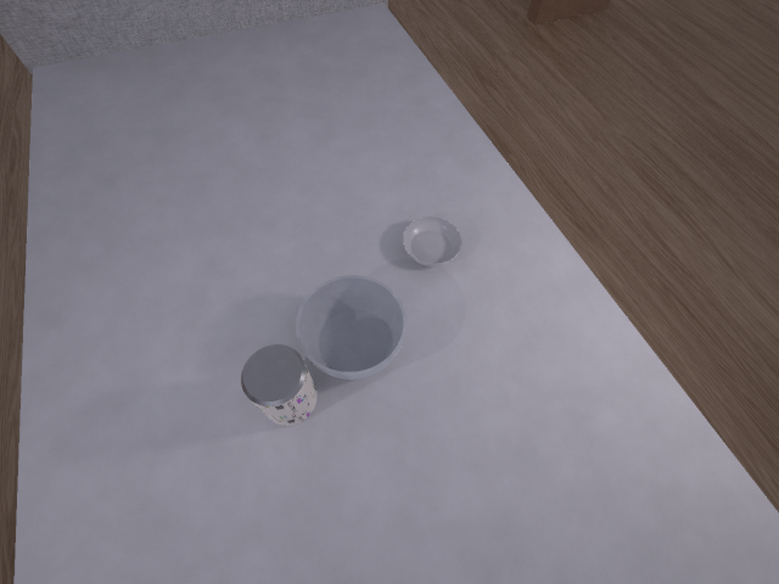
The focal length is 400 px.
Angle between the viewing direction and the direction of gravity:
30°
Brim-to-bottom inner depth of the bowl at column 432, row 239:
1.9 cm
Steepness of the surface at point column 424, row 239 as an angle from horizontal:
1°
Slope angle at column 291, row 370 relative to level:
0°
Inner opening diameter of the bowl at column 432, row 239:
9.6 cm
